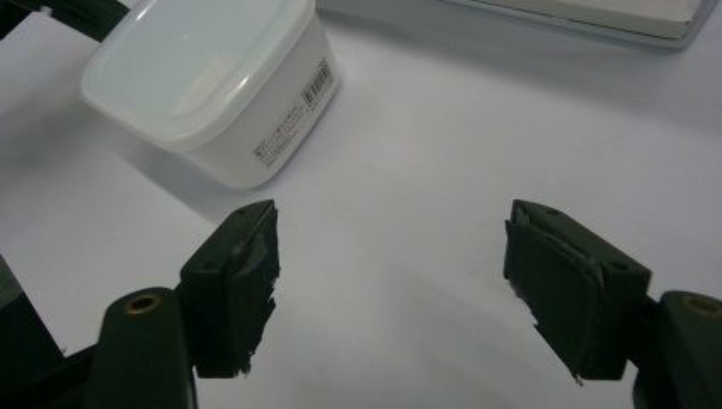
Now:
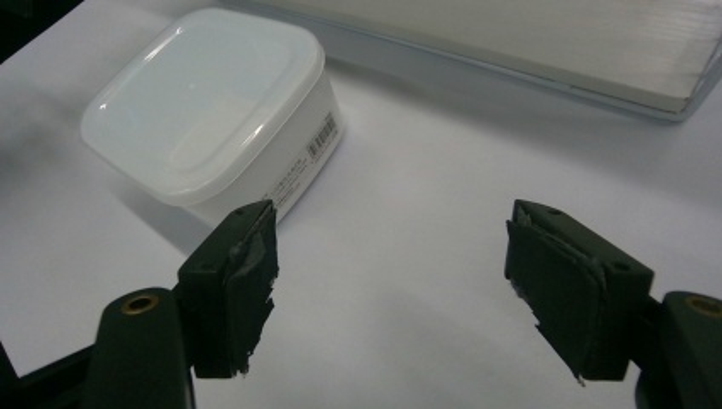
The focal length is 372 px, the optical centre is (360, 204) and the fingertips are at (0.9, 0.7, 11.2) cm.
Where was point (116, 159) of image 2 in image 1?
[115, 111]
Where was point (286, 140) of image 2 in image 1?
[280, 86]
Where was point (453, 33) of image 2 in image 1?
out of view
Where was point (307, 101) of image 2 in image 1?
[297, 47]
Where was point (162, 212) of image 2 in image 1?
[163, 168]
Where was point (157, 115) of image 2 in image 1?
[152, 68]
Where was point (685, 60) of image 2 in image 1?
out of view
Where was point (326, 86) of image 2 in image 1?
[318, 34]
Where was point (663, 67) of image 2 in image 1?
out of view
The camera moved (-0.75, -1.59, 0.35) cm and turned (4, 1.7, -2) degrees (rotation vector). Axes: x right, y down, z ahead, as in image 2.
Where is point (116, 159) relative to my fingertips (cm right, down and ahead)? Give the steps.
In image 1: (115, 111)
Lens distortion: small
Corrected for the turn = (115, 111) rotated by (-4, -1.7, 2) degrees = (106, 128)
Parallax in y = 128 - 159 = -31 px
Pixels from centre = 128 - 204 = -76 px
Depth = (focal length * move down - pixels from centre * move ahead) / parallax = (372 * (-1.59) - (-76) * 0.35) / (-31) = (-591.48 - (-26.6)) / (-31) = -564.88 / (-31) = 18.2 cm
Right of the camera ~ -12.1 cm
Down from the camera ~ -2.2 cm
Offset = (right, down, depth) - fingertips = (-12.1, -2.2, 18.2) - (0.9, 0.7, 11.2) = (-13.0, -2.9, 7.0) cm
Would the fingertips close on that exact spot? no
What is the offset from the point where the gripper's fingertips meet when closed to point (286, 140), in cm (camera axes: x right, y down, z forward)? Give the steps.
In image 1: (280, 86)
Lens distortion: small
Corrected for the turn = (280, 86) rotated by (-4, -1.7, 2) degrees = (274, 110)
Parallax in y = 110 - 140 = -30 px
Pixels from centre = 110 - 204 = -94 px
Depth = (focal length * move down - pixels from centre * move ahead) / parallax = (372 * (-1.59) - (-94) * 0.35) / (-30) = (-591.48 - (-32.9)) / (-30) = -558.58 / (-30) = 18.6 cm
Right of the camera = (x - centre x) * depth / focal length = (286 - 360) * 18.6 / 372 = -3.7 cm
Down from the camera = (y - centre y) * depth / focal length = (140 - 204) * 18.6 / 372 = -3.2 cm
Offset = (right, down, depth) - fingertips = (-3.7, -3.2, 18.6) - (0.9, 0.7, 11.2) = (-4.6, -3.9, 7.4) cm
Would the fingertips close on that exact spot? no
